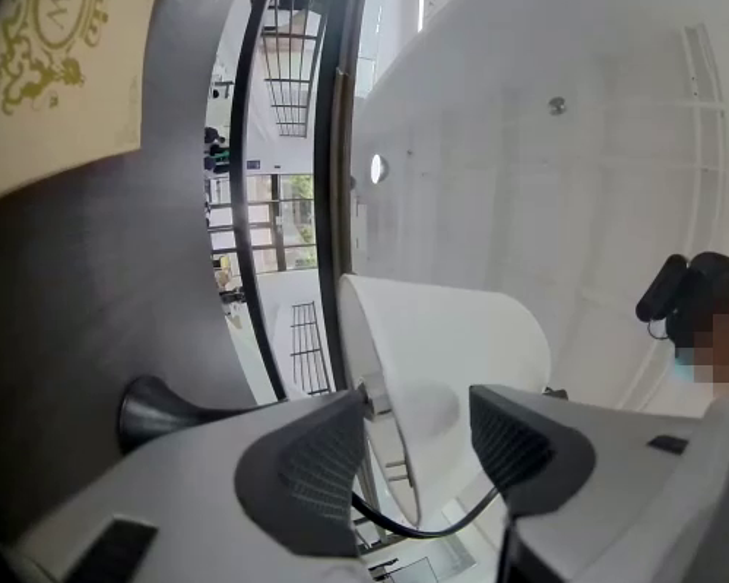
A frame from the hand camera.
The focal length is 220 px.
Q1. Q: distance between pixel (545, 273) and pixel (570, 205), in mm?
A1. Around 856 millimetres.

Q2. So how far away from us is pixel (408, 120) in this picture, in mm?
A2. Around 3696 millimetres.

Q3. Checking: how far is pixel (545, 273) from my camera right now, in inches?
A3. Around 81.3 inches.

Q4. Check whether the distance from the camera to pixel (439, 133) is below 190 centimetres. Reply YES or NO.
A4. NO.

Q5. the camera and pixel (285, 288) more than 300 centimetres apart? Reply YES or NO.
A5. YES.

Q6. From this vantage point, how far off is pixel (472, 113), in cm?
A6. Around 252.0 centimetres.

